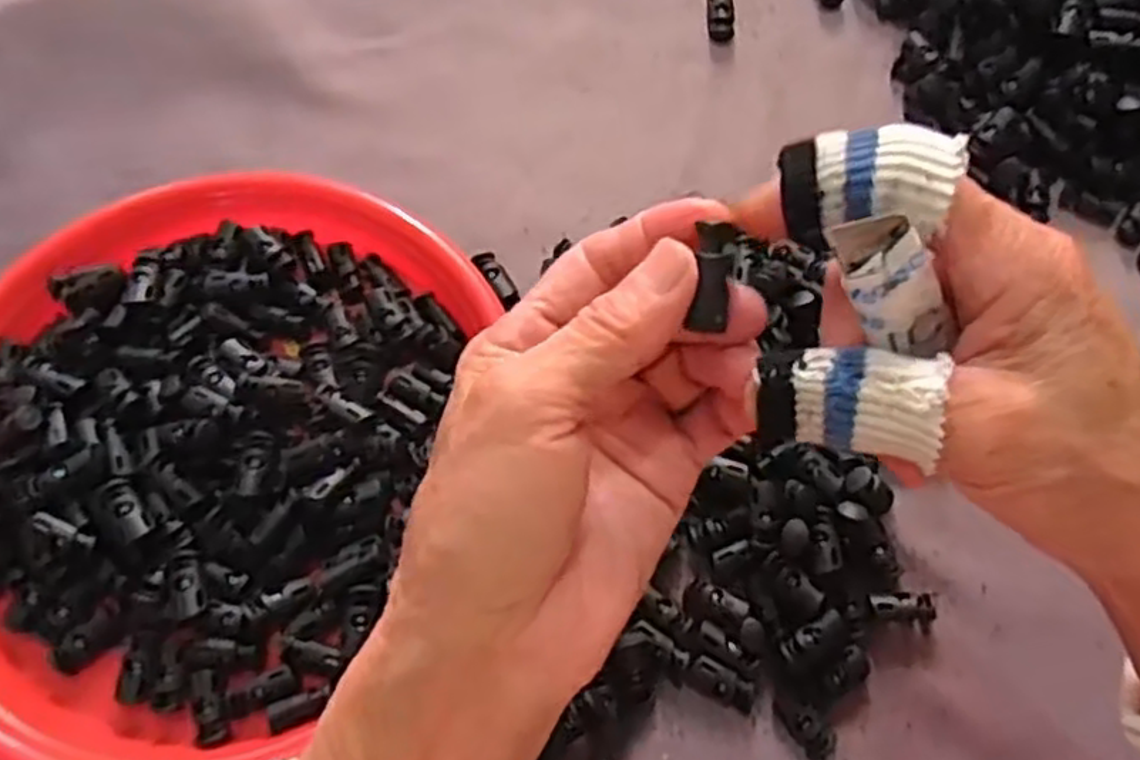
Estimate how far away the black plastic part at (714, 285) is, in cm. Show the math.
Edge pixels: (719, 221), (705, 334)
Physical size: about 2.8 cm
Size in pixels = sqrt((719 - 705)^2 + (334 - 221)^2) = 114 px
Focal length: about 910 px
Distance from the camera = focal length * physical size / size in pixels = 910 * 2.8 / 114 = 22.4 cm
